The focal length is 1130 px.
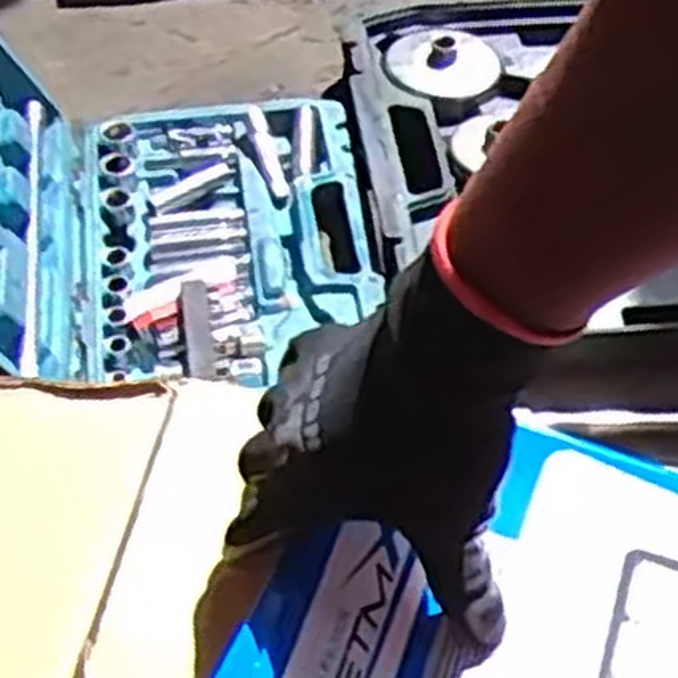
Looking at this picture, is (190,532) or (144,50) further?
(144,50)

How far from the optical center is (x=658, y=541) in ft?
1.565

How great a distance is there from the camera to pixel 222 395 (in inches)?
21.86

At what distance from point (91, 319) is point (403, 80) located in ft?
1.018

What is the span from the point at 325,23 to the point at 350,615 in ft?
2.092

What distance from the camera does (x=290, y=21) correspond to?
0.972 meters

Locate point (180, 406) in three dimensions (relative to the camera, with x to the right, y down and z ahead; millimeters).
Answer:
(-77, 33, 557)

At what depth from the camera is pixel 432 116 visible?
852 millimetres

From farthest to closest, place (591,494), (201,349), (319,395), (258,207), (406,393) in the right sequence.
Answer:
(258,207) > (201,349) > (591,494) > (319,395) > (406,393)

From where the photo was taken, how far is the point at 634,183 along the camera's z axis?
31.6 centimetres

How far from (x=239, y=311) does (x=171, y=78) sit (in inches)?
11.55

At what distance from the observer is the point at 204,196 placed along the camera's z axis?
2.653 ft

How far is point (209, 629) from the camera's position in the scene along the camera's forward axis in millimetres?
500

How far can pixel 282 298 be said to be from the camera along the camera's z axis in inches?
29.13

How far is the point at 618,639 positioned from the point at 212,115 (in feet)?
1.767

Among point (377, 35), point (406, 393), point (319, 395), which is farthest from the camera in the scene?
point (377, 35)

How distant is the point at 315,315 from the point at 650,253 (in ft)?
1.379

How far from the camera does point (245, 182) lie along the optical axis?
81.0 cm

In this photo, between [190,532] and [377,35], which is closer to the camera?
[190,532]

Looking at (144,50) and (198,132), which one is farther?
(144,50)

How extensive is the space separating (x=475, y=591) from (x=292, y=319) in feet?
1.121

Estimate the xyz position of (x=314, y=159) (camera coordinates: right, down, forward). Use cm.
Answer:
(-1.7, -12.8, 81.6)

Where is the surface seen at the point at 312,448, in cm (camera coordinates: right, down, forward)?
(-0.9, 4.0, 41.5)
